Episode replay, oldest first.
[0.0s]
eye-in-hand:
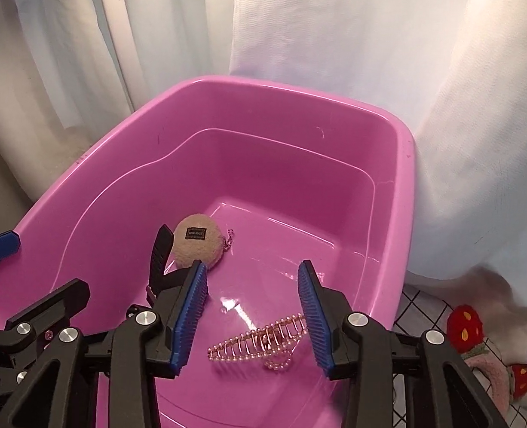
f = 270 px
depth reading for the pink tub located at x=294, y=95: 24.0 cm.
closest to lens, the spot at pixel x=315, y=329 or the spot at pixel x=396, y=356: The spot at pixel x=396, y=356.
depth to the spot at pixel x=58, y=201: 17.2 cm.
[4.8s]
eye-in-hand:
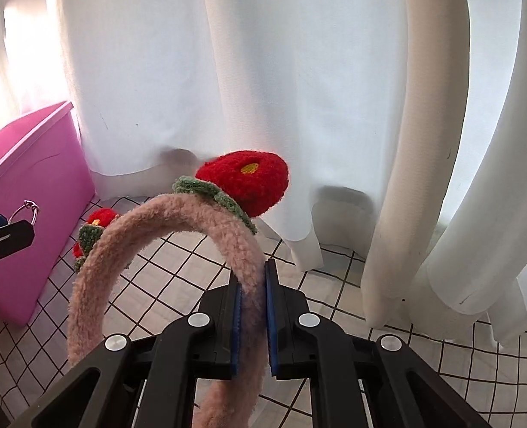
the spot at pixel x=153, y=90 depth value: 28.5 cm.
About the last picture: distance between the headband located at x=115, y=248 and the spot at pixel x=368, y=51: 22.7 cm.
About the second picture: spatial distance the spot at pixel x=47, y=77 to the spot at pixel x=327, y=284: 56.6 cm.
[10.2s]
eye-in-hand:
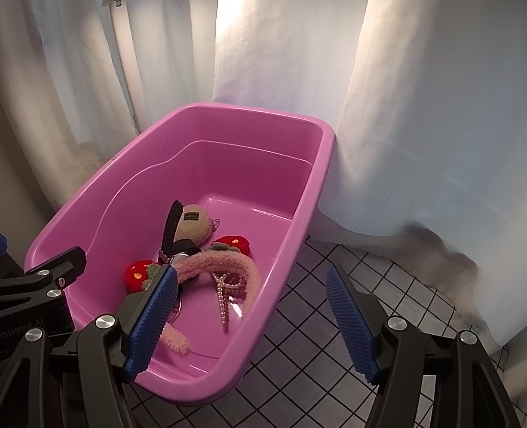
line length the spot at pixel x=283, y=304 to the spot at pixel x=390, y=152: 24.9 cm.
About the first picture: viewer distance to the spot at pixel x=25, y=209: 37.6 cm.
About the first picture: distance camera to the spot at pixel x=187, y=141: 29.7 cm.
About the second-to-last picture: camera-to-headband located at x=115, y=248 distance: 12.1 cm.
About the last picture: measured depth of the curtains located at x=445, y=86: 18.2 cm.
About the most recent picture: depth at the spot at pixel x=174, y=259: 34.3 cm.
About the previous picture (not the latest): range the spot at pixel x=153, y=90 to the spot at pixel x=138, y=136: 6.9 cm.
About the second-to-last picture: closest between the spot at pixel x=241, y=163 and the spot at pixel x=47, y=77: The spot at pixel x=241, y=163.
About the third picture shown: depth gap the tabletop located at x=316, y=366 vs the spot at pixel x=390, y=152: 4.9 cm.
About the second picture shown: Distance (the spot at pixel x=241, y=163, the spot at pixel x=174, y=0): 22.9 cm.
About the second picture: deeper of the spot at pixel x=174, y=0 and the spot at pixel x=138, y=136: The spot at pixel x=138, y=136.
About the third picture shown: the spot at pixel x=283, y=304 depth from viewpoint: 36.5 cm.
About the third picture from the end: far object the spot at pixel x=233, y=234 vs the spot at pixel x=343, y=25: The spot at pixel x=233, y=234.
